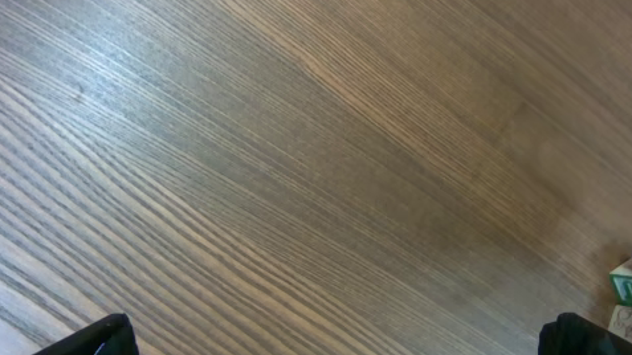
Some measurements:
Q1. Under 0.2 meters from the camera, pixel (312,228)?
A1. No

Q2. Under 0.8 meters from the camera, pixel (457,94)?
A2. Yes

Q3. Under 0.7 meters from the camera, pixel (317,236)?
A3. Yes

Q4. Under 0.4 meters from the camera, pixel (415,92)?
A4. Yes

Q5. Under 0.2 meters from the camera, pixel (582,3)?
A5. No

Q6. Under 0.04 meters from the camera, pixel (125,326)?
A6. No

